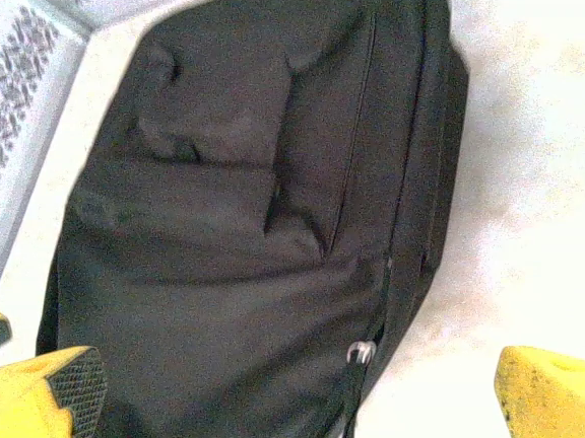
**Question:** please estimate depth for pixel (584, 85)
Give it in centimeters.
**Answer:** Approx. 28.0 cm.

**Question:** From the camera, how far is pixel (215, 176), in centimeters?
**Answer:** Approx. 27.5 cm.

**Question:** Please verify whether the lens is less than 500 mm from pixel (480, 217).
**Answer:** Yep.

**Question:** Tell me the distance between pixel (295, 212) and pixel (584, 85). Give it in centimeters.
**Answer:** Approx. 22.9 cm.

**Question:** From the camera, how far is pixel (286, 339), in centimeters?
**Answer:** Approx. 24.9 cm.

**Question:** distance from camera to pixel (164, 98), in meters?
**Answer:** Approx. 0.326 m.

